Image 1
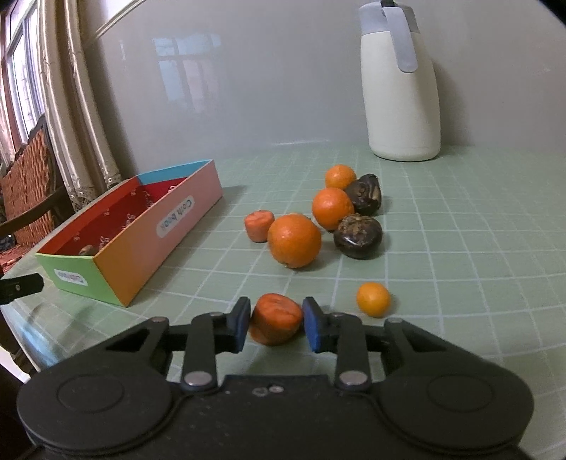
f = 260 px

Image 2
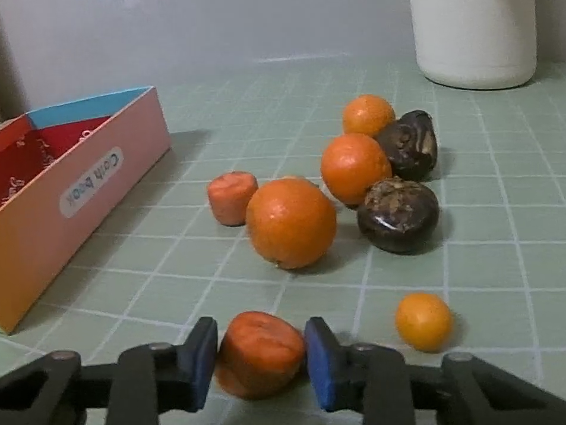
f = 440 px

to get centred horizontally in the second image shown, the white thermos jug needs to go left.
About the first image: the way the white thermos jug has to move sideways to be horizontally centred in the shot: left.
